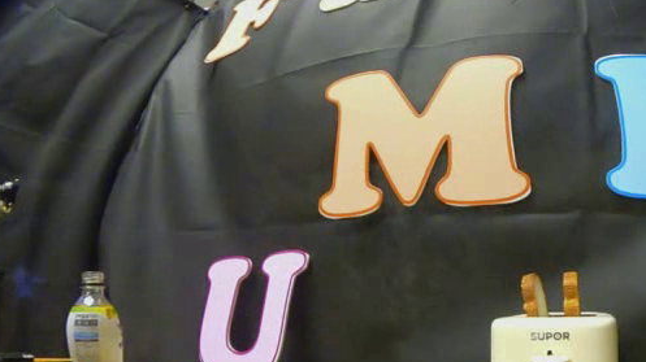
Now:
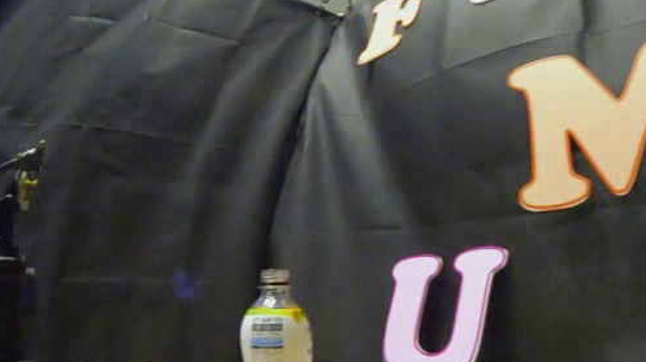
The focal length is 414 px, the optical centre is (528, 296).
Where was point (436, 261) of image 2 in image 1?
[246, 263]
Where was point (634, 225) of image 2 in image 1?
[421, 233]
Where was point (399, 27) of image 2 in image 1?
[250, 29]
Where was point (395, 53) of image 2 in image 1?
[239, 55]
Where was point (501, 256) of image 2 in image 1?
[302, 259]
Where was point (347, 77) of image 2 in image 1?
[192, 75]
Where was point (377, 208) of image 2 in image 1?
[198, 209]
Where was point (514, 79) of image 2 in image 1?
[331, 91]
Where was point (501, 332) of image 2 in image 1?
[304, 332]
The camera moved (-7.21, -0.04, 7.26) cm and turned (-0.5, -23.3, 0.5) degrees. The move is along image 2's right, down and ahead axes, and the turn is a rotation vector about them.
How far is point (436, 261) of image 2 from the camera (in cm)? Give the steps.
Same point in image 1: (246, 263)
Lens distortion: too large to triangulate
Estimated depth: about 89.5 cm
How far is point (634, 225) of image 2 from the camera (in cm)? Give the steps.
Same point in image 1: (421, 233)
Lens distortion: too large to triangulate
Estimated depth: about 65.3 cm
